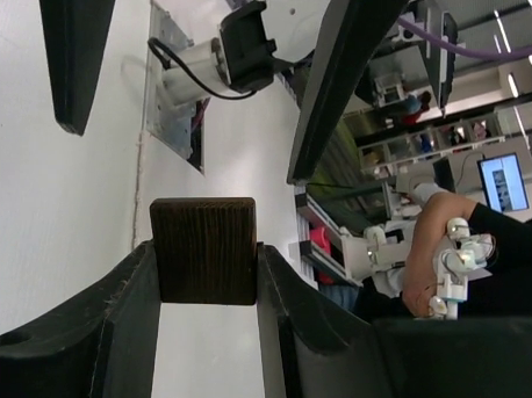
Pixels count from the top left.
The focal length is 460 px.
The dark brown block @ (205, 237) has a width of 3 centimetres.
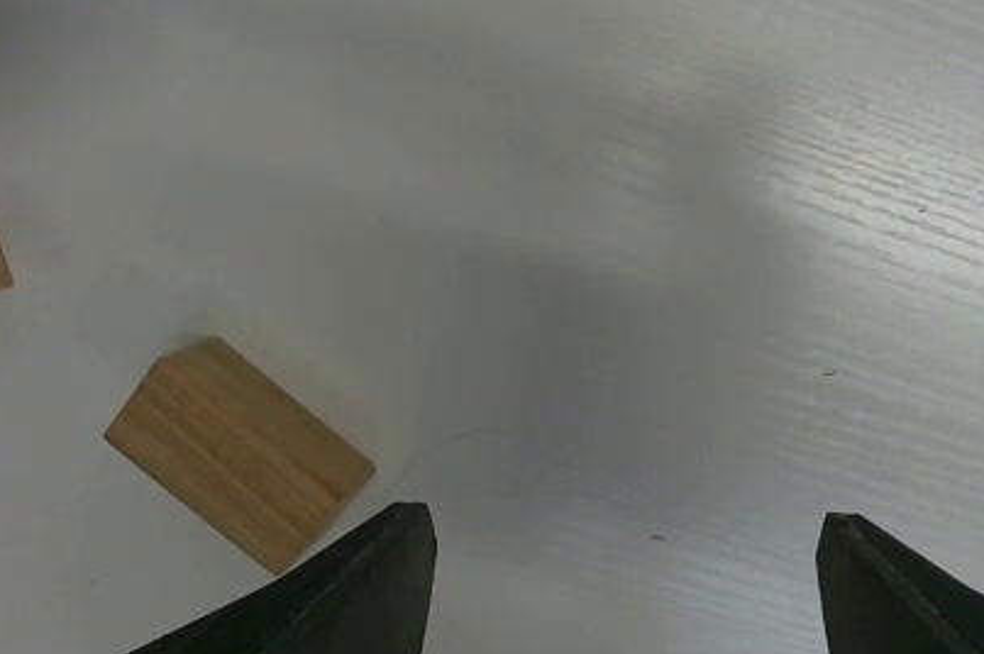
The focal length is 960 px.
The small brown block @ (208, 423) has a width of 4 centimetres.
